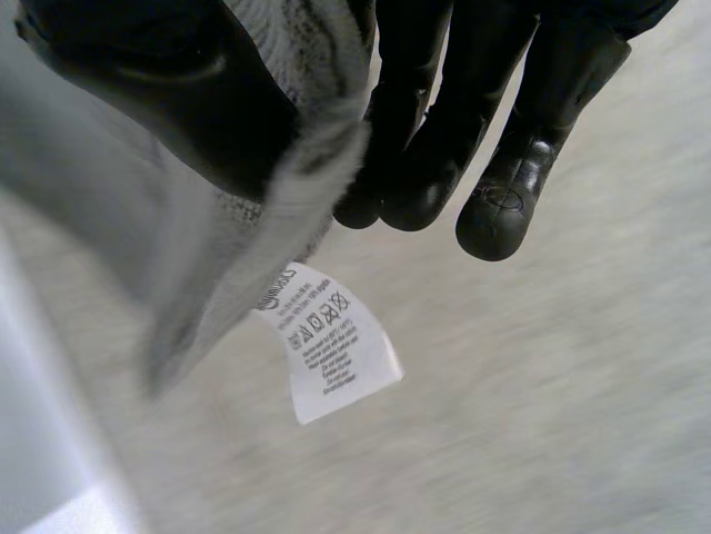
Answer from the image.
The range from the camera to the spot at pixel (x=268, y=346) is 56.1 cm.
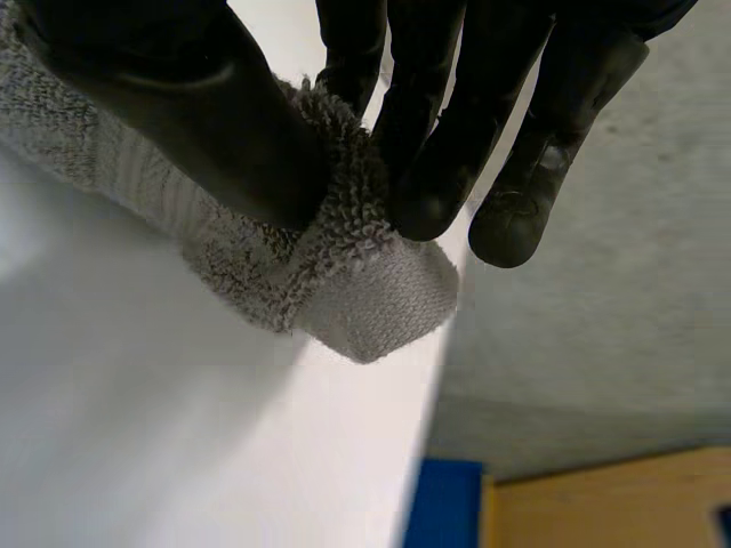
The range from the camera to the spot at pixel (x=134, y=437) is 17.3 cm.
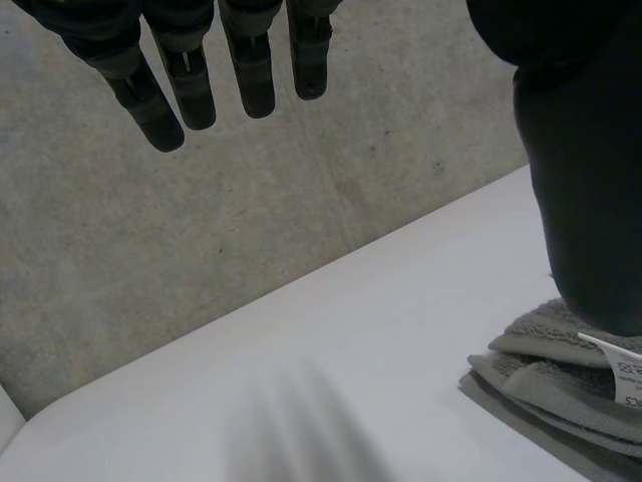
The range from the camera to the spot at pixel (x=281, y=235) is 66.0 cm.
